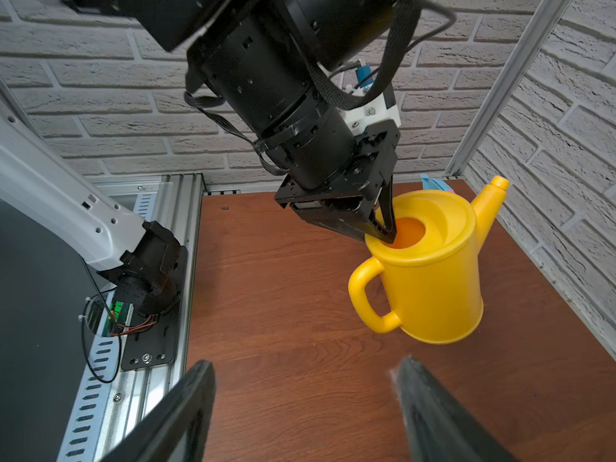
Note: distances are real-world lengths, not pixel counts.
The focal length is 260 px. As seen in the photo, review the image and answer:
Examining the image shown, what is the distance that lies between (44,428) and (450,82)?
90.2 cm

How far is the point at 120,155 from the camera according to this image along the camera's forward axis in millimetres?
578

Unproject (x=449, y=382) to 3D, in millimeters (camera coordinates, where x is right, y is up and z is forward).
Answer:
(219, -219, 404)

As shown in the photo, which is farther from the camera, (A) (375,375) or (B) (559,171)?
(B) (559,171)

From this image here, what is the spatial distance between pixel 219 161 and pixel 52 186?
1.303ft

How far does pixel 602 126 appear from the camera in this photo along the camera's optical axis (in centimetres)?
46.4

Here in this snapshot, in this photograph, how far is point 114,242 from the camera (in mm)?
301

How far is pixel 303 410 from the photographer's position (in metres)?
0.363

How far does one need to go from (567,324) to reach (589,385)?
0.100m

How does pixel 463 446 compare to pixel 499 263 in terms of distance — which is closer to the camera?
pixel 463 446

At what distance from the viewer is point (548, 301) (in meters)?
0.514

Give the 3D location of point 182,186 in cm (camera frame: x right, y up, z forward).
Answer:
(-29.8, 10.0, 61.5)

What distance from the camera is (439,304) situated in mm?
226

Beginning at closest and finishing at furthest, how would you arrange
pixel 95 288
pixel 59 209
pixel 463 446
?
pixel 463 446 → pixel 59 209 → pixel 95 288

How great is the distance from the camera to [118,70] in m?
0.461

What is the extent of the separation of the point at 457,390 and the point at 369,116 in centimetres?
40.5

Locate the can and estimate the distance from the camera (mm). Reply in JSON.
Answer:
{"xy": [428, 280], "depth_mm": 213}

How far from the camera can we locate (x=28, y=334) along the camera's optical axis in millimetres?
387
